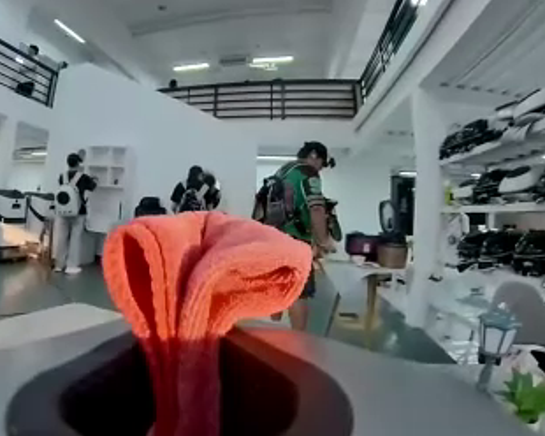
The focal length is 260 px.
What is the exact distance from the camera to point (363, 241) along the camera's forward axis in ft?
6.841

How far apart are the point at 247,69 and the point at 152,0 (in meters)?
3.571

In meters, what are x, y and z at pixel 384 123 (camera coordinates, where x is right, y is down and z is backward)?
(1.716, -1.339, -3.891)

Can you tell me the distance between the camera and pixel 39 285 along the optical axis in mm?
2138

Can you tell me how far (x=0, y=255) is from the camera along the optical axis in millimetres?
2302

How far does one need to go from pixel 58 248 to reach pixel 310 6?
7165 millimetres

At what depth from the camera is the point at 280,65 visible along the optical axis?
7.515 meters

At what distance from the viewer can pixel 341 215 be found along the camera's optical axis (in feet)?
19.846

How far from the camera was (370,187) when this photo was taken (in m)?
6.093

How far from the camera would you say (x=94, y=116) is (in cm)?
330.0

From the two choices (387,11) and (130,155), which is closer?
(130,155)

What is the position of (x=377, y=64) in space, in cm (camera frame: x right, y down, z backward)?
(188.7, -247.1, -411.8)

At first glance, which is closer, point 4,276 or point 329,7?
point 4,276

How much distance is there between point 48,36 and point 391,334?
26.634 feet

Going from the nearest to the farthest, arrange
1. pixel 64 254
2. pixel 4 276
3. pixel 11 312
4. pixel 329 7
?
pixel 11 312 → pixel 4 276 → pixel 64 254 → pixel 329 7

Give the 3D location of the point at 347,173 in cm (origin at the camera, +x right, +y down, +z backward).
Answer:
(168.2, -96.4, -603.4)

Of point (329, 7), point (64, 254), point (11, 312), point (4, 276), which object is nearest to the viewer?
point (11, 312)

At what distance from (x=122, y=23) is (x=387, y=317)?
821.8 centimetres

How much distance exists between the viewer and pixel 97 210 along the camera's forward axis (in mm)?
3359

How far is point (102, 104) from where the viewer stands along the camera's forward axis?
3.301 metres

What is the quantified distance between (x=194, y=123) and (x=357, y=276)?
9.647 feet

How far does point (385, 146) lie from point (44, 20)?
795.6cm

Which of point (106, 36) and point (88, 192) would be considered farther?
point (106, 36)
